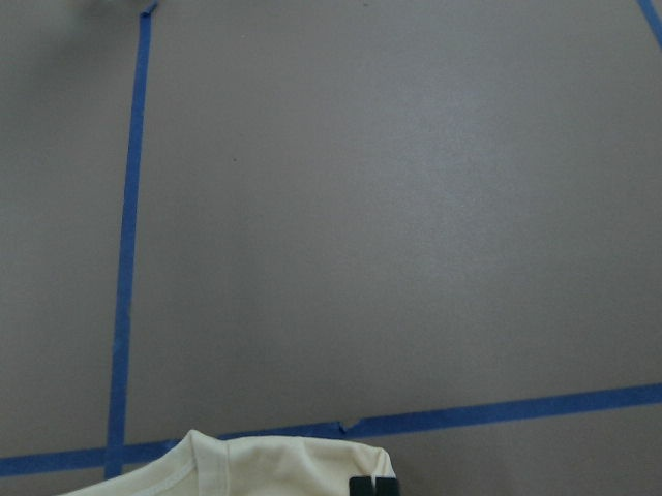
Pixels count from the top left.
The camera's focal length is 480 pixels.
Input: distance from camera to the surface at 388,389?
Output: 26.9 centimeters
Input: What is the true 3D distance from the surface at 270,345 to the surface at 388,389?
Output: 7.3 centimeters
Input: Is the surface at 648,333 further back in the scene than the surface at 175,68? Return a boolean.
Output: false
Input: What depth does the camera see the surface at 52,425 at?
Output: 27.6 centimeters
